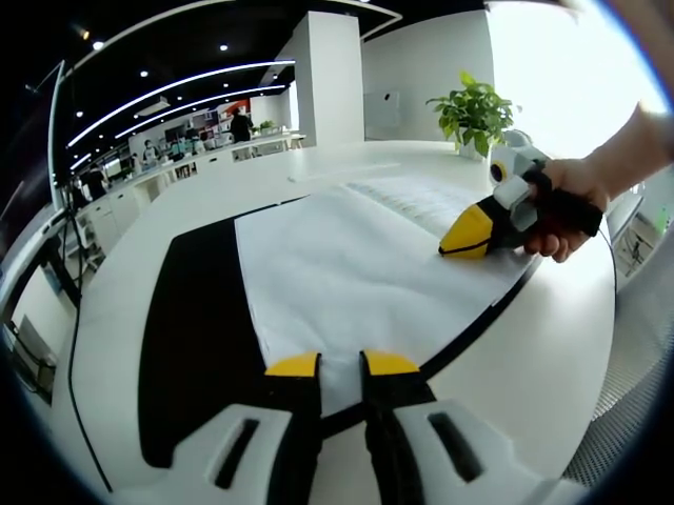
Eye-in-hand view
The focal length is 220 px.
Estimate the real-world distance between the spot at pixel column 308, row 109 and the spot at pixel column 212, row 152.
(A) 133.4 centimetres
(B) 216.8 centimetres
A

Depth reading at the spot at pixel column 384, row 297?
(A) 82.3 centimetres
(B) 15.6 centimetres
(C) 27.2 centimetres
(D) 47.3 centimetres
B

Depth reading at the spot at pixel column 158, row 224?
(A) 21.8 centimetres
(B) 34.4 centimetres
B

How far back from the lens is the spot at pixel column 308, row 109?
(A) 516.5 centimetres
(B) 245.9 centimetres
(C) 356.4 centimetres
B

